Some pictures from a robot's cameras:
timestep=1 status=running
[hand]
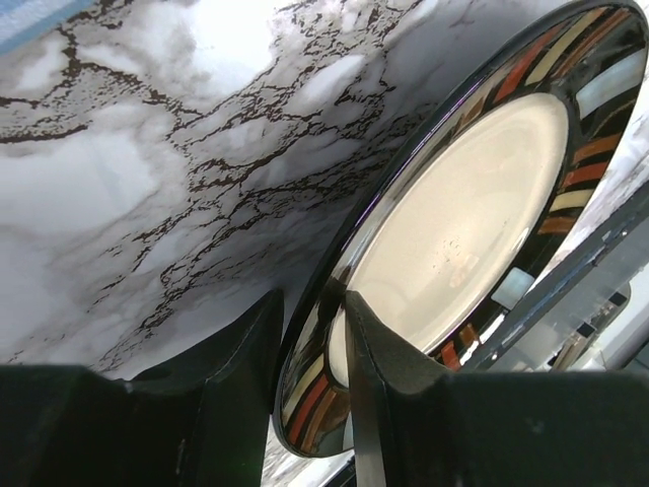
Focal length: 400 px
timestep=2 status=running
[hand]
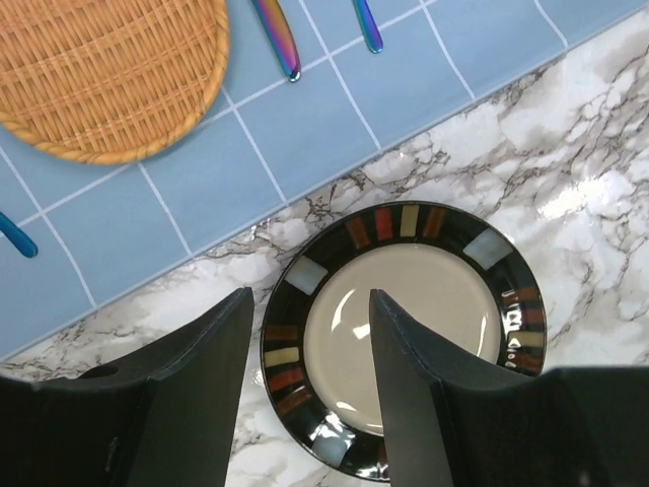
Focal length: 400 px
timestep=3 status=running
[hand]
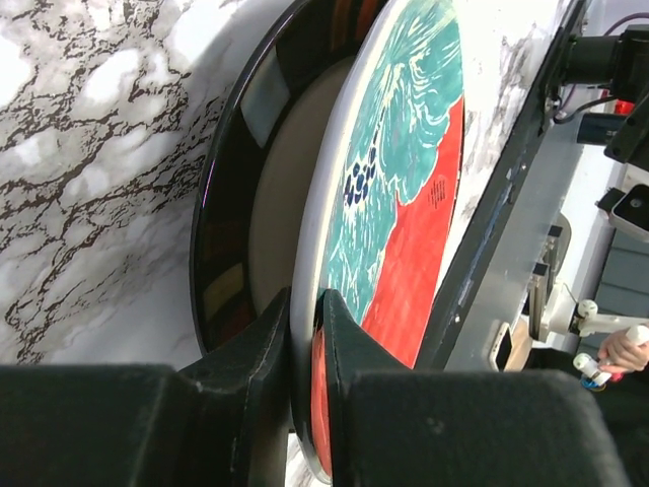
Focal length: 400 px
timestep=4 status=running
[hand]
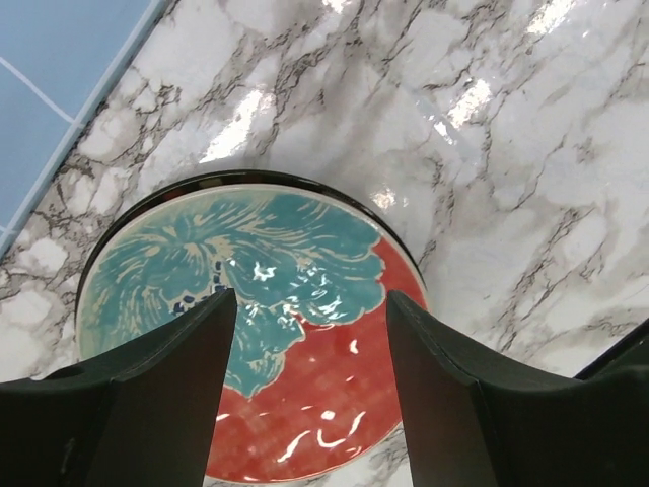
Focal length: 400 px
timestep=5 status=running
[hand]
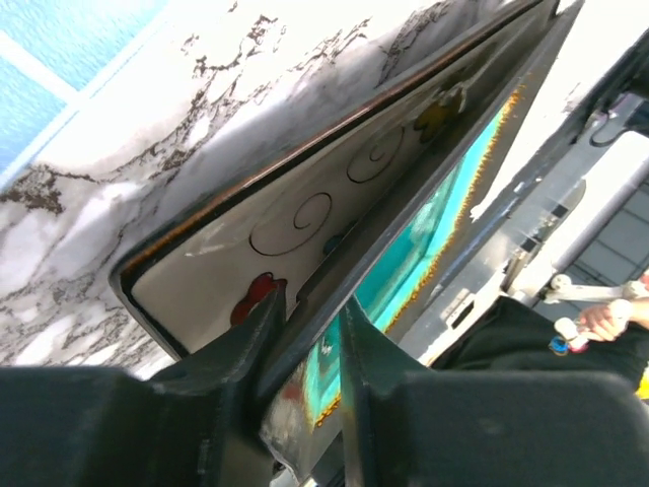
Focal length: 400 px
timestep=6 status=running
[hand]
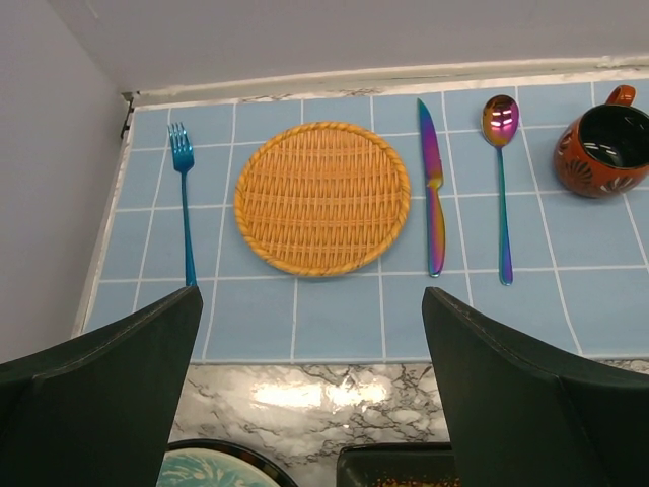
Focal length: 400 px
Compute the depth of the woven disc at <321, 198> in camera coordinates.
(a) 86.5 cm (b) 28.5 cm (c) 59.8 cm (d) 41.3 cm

(d) 41.3 cm

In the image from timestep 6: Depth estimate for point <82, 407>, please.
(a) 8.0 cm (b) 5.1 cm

(a) 8.0 cm

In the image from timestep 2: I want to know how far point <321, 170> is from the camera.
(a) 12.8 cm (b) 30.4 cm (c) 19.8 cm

(b) 30.4 cm

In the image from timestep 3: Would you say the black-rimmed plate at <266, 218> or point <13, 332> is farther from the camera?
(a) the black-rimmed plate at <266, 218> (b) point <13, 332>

(a) the black-rimmed plate at <266, 218>

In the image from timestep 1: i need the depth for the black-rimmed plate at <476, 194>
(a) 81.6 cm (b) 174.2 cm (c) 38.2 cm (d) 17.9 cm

(d) 17.9 cm

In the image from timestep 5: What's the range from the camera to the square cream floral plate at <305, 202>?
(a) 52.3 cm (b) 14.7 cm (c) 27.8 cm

(b) 14.7 cm

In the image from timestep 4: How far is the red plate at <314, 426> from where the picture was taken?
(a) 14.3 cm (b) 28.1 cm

(b) 28.1 cm

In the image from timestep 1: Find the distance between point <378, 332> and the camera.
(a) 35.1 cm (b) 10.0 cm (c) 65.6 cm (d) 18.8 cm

(b) 10.0 cm

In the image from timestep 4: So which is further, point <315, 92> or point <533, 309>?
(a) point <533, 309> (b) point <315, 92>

(a) point <533, 309>

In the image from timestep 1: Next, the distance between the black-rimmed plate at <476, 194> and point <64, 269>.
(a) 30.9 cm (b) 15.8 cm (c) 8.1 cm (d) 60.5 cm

(b) 15.8 cm

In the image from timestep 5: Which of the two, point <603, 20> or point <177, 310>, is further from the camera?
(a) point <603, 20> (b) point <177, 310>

(a) point <603, 20>

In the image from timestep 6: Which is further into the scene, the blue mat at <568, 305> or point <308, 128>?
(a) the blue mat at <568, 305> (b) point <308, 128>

(b) point <308, 128>

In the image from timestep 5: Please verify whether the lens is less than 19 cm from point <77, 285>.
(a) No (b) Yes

(b) Yes

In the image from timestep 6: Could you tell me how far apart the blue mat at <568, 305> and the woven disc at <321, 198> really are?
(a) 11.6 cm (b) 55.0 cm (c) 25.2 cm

(c) 25.2 cm

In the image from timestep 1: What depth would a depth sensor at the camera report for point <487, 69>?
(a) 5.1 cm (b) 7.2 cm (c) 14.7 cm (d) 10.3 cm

(d) 10.3 cm

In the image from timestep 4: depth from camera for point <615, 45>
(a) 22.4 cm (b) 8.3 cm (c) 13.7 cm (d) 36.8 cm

(a) 22.4 cm

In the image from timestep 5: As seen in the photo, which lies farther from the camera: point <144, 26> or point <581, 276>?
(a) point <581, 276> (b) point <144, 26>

(a) point <581, 276>

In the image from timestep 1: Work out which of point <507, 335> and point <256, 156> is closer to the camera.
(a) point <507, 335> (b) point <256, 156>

(b) point <256, 156>

